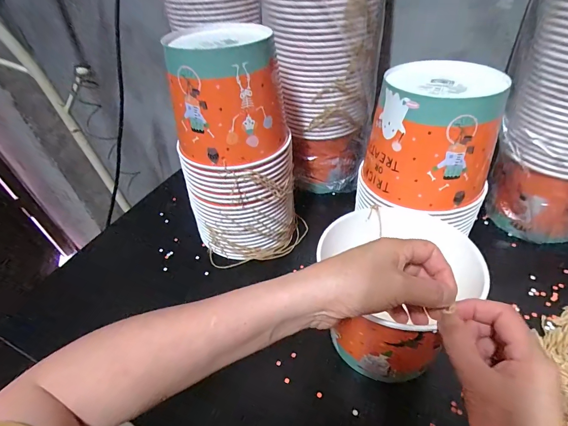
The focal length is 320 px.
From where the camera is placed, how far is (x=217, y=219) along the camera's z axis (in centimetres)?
46.5

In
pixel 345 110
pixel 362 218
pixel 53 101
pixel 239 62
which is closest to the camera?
pixel 239 62

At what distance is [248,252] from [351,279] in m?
0.300

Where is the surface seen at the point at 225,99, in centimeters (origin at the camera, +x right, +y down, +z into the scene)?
(-6.6, -12.8, 35.7)

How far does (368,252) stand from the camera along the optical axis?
0.789 feet

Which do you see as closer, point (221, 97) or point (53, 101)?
point (221, 97)

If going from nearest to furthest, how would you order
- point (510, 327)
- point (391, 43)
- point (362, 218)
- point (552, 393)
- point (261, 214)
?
1. point (552, 393)
2. point (510, 327)
3. point (362, 218)
4. point (261, 214)
5. point (391, 43)

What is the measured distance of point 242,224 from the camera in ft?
1.525

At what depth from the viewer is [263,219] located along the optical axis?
1.542 ft

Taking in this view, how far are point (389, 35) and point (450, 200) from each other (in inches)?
13.76

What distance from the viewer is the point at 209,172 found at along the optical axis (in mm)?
416

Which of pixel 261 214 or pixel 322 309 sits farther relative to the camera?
pixel 261 214

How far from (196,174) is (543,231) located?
0.511 meters

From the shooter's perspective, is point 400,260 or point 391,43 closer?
point 400,260

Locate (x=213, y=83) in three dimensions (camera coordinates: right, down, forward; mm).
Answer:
(-77, -141, 347)

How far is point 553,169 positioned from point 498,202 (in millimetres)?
112

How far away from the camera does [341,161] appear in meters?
0.593

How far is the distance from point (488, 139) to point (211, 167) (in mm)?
322

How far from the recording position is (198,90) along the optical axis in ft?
1.157

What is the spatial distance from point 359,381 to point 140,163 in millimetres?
963

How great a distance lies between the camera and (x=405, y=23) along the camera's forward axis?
54.1 centimetres

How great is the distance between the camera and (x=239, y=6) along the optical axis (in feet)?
1.659

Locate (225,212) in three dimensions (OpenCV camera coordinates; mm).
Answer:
(-84, 0, 455)
